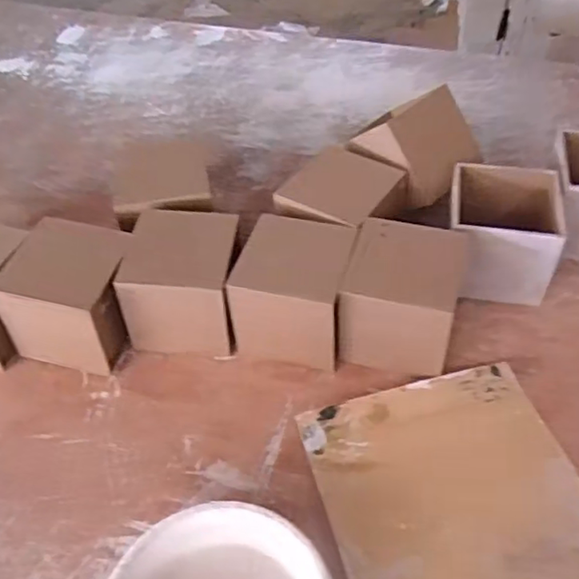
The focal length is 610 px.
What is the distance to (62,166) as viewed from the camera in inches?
36.39

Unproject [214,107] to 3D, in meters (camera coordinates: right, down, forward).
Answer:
(-0.123, -0.299, 1.009)

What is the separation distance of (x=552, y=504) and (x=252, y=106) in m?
0.741

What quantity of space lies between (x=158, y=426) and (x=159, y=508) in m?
0.094

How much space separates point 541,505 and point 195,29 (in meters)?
1.024

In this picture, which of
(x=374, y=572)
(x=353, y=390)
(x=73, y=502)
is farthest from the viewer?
(x=353, y=390)

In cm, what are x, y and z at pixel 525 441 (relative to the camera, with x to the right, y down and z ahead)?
(22.3, 14.3, 57.9)

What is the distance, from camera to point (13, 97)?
3.488 ft

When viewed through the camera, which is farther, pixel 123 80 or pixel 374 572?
pixel 123 80

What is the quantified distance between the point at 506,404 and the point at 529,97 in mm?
626

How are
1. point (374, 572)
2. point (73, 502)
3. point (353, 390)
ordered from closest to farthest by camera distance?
point (374, 572) < point (73, 502) < point (353, 390)

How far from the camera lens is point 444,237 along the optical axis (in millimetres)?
627

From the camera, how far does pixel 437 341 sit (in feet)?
1.929

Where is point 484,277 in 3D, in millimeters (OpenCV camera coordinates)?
(208, -12, 656)

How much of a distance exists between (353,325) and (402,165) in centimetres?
22.1

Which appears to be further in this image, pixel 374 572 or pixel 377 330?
pixel 377 330

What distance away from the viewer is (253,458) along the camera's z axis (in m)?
0.592

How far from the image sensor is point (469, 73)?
106.3 cm

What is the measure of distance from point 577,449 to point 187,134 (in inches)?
27.54

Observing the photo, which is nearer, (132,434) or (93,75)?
(132,434)

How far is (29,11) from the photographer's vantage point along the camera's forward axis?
1.279 metres

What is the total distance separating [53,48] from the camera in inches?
45.81

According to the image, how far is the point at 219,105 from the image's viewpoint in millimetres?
1012
